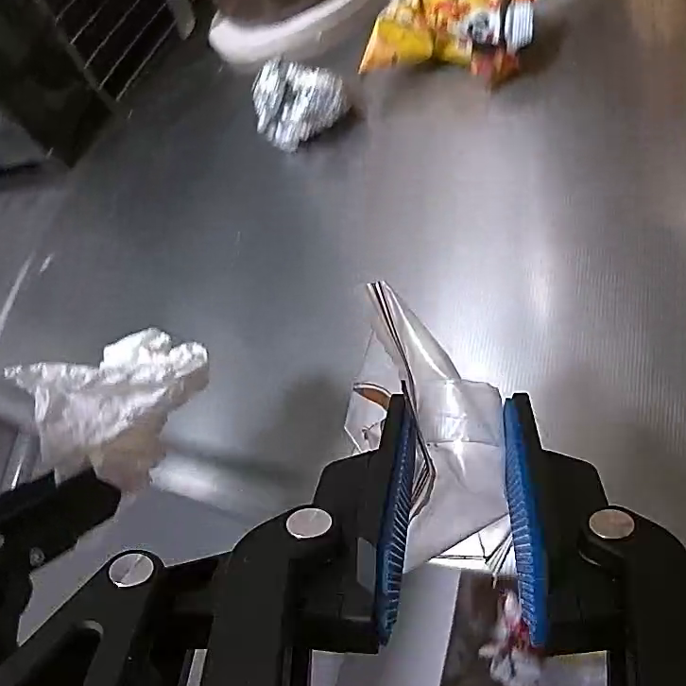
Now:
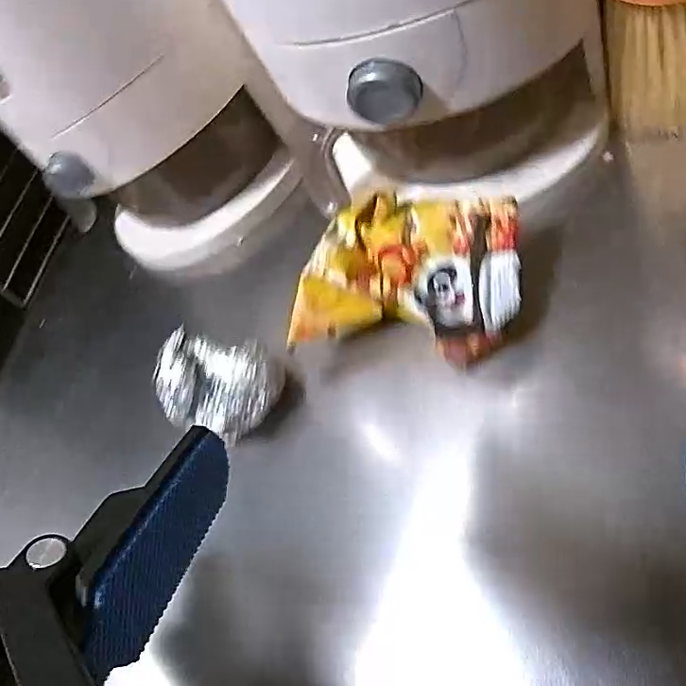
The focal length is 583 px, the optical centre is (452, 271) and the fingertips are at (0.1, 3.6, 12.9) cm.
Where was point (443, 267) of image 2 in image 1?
[480, 16]
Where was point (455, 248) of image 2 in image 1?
[490, 5]
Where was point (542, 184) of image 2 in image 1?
out of view
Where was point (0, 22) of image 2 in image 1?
out of view
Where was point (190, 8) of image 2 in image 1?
out of view
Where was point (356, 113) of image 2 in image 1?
out of view
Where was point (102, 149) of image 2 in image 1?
out of view
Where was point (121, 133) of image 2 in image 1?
out of view
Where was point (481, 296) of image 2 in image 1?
[506, 30]
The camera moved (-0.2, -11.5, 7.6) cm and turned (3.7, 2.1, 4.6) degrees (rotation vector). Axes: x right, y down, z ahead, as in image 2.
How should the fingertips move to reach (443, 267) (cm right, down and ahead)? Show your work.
Same point in image 1: (480, 16)
Lens distortion: too large to triangulate
Estimated depth ≈ 21.6 cm
Right of the camera = (x - centre x) × depth / focal length = (443 - 452) × 21.6 / 583 = -0.3 cm
Down from the camera = (y - centre y) × depth / focal length = (267 - 271) × 21.6 / 583 = -0.1 cm
Offset = (right, down, depth) - fingertips = (-0.3, -0.1, 21.6) - (0.1, 3.6, 12.9) = (-0.4, -3.7, 8.7) cm
Between the fingers? no
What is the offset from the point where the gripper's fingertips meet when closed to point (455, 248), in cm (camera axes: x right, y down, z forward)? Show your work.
Same point in image 1: (490, 5)
Lens distortion: too large to triangulate
Estimated depth ≈ 21.8 cm
Right of the camera = (x - centre x) × depth / focal length = (455 - 452) × 21.8 / 583 = 0.1 cm
Down from the camera = (y - centre y) × depth / focal length = (248 - 271) × 21.8 / 583 = -0.9 cm
Offset = (right, down, depth) - fingertips = (0.1, -0.9, 21.8) - (0.1, 3.6, 12.9) = (0.0, -4.5, 8.9) cm
Between the fingers? no
